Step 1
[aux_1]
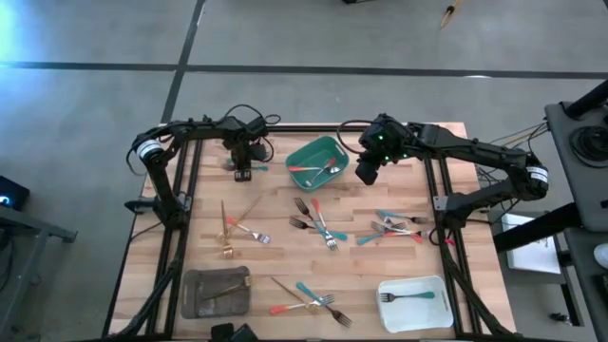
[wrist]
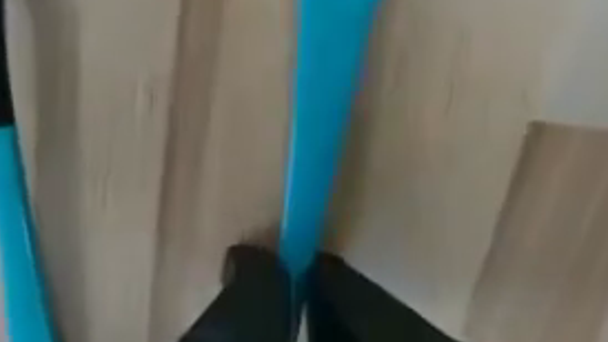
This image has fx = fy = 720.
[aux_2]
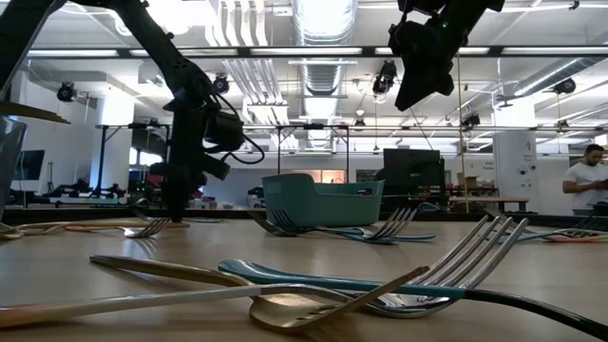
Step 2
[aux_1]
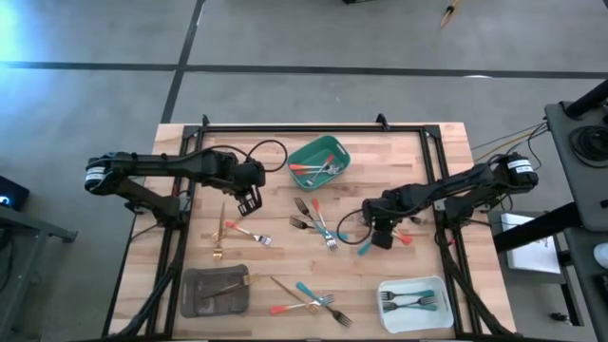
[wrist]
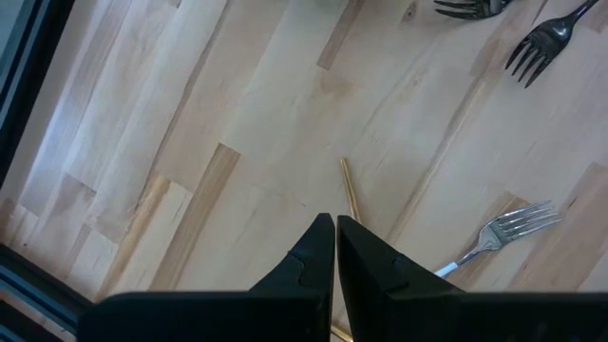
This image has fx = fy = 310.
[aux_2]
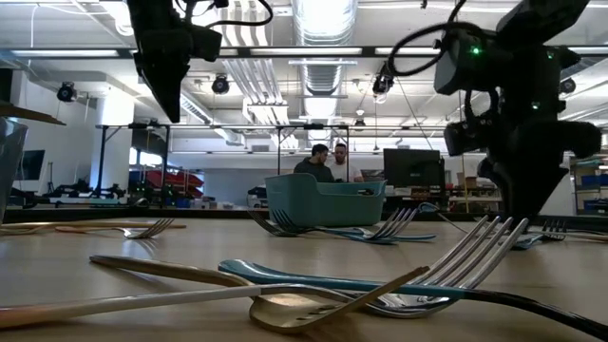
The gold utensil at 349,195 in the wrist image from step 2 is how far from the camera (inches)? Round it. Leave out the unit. 10
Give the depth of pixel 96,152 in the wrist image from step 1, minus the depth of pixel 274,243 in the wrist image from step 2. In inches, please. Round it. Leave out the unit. -7
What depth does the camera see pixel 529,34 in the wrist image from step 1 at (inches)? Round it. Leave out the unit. 3
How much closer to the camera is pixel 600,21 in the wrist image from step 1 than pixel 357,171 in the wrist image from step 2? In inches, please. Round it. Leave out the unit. 7
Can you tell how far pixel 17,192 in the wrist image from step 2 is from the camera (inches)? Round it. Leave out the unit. 12
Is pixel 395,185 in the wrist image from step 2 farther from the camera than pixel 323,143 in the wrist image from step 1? yes
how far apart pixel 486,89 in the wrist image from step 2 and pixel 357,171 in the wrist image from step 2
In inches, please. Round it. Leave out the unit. 5
